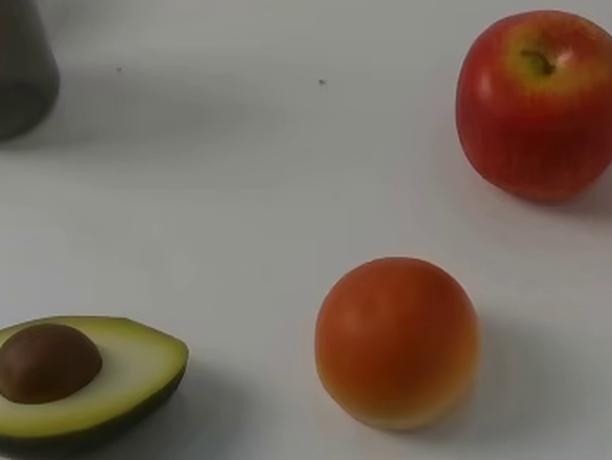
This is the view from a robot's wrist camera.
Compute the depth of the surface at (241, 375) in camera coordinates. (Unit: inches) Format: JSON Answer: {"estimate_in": 17.2}
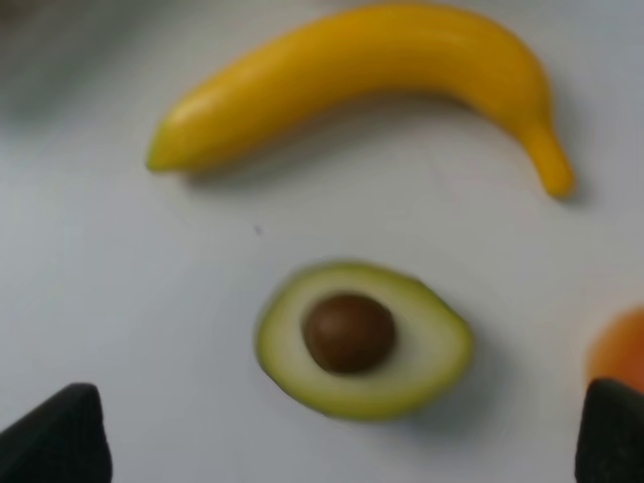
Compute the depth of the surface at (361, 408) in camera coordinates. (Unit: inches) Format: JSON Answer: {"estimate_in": 9.7}
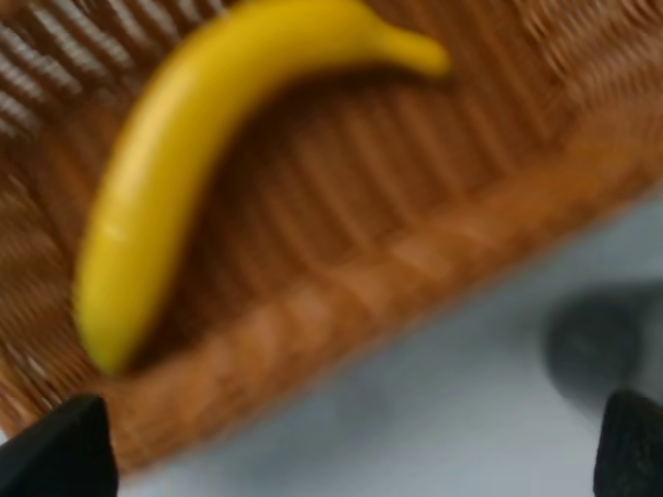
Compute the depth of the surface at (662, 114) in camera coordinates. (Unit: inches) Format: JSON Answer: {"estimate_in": 9.9}
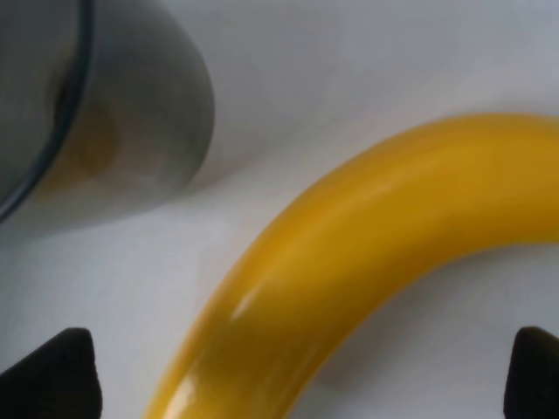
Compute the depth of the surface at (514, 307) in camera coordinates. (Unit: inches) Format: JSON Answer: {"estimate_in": 6.3}
